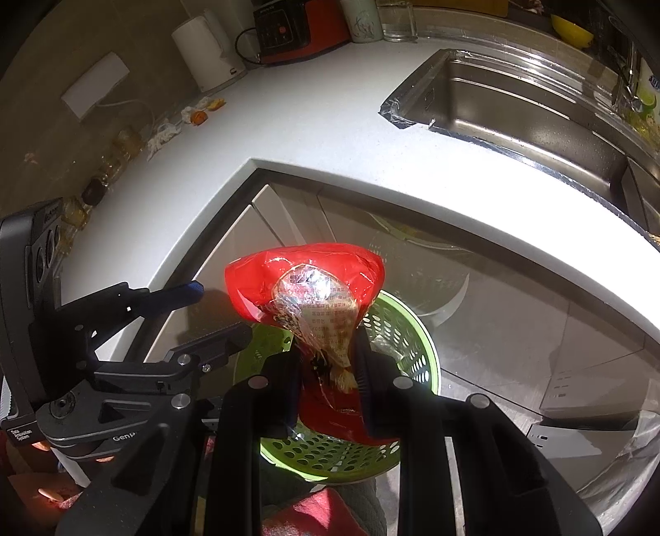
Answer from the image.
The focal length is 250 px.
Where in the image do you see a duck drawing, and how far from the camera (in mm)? Not in view.
At which pixel can you see the steel sink, and how far away, in mm? (515, 107), 355 millimeters
Locate the basket and estimate the distance from the camera (mm). (406, 330), 304 millimeters
